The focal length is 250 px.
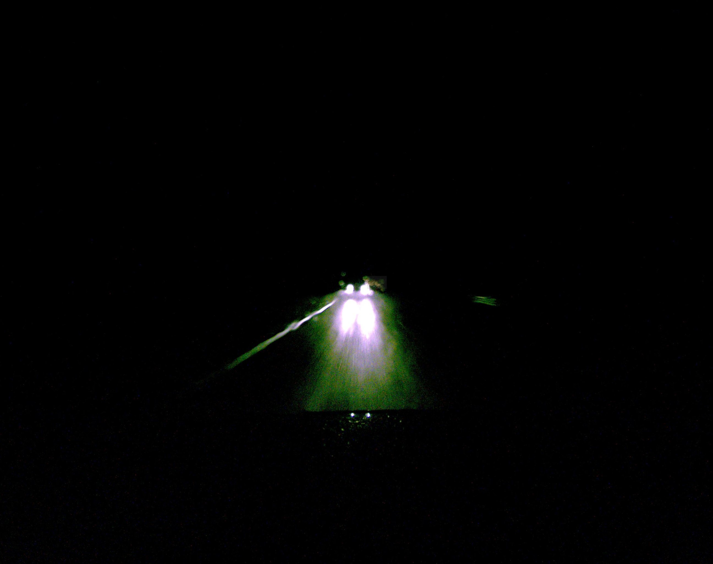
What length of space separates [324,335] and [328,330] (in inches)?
37.8

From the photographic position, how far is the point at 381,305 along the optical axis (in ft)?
58.0

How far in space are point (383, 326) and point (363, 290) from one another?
1674 centimetres

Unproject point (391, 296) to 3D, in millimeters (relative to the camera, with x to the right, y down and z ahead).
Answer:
(3452, 1216, 25405)

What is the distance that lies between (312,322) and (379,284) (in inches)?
2161

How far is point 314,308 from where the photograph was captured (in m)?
14.6

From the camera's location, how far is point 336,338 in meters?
7.61

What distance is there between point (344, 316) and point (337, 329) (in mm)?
3280

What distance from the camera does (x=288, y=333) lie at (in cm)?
828

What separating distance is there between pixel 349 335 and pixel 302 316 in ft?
14.3

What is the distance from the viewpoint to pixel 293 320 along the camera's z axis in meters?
10.2

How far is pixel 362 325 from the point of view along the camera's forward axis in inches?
384

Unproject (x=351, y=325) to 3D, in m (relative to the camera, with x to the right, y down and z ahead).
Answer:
(-0.22, 1.56, 9.52)

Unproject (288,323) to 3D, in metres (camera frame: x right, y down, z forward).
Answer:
(-2.63, 1.47, 9.48)

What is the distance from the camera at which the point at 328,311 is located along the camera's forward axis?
14758mm

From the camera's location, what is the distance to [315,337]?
771 centimetres

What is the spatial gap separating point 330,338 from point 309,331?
1.40 meters

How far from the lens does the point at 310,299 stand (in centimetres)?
1847
